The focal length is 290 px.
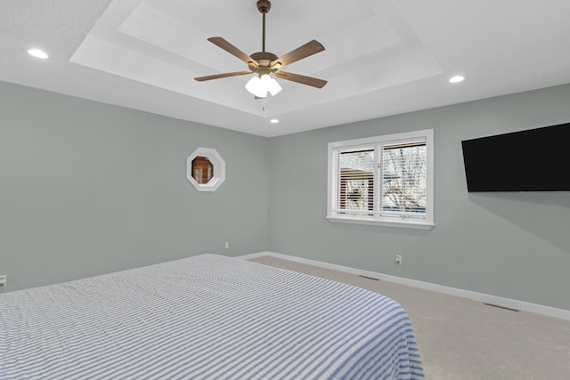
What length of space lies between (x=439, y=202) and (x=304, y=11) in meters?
2.75

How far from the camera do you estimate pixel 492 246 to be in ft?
10.8

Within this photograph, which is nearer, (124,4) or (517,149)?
(124,4)

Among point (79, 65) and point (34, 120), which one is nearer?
point (79, 65)

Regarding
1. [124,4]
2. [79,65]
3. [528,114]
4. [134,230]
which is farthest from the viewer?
[134,230]

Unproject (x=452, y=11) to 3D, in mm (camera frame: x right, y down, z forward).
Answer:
(1082, -1154, 1854)

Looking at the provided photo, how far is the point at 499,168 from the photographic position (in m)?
3.10

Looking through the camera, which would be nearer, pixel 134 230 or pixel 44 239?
pixel 44 239

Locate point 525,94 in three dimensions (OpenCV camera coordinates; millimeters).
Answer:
(2611, -1037, 3129)

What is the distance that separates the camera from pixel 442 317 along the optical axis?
9.46 ft

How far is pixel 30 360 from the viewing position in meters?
0.99

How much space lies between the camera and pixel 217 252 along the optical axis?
4.80m

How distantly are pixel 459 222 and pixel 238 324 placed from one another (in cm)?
325

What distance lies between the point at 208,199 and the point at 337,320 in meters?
3.73

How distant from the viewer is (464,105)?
3.51 meters

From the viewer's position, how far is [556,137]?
271 centimetres

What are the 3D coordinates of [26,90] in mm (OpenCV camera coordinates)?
(-2783, -1073, 3094)

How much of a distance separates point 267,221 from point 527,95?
13.9ft

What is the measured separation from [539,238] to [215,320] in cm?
346

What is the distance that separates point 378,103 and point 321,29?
1.24m

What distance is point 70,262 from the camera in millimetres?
3367

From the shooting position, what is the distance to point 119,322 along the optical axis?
129cm

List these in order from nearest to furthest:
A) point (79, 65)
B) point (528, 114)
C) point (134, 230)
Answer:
point (79, 65) < point (528, 114) < point (134, 230)
